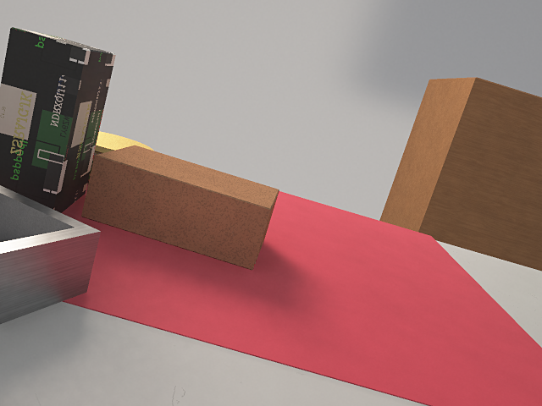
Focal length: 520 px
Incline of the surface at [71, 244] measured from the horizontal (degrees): 90
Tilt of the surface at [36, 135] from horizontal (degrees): 90
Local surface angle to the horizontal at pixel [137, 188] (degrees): 90
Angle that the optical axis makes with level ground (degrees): 12
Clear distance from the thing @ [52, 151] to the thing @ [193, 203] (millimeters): 13
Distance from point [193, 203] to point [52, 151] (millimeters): 95
